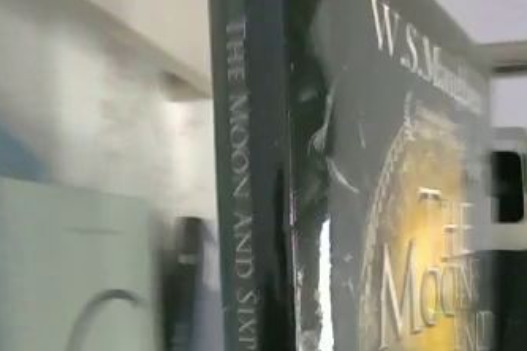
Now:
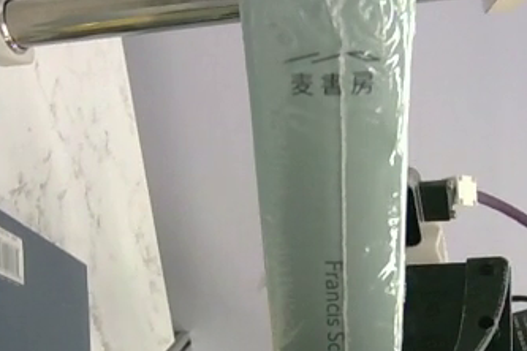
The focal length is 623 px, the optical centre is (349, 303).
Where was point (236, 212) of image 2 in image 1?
hidden
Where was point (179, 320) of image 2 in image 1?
out of view
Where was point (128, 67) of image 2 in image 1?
hidden
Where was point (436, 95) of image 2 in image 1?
out of view
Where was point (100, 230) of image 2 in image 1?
hidden
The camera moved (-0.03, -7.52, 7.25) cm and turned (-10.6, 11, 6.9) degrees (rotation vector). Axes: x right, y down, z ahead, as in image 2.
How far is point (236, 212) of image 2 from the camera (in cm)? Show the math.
Same point in image 1: hidden, so can't triangulate
Estimated depth: about 77.1 cm
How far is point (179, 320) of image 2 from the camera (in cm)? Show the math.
Same point in image 1: out of view, so can't triangulate
Estimated depth: about 81.6 cm
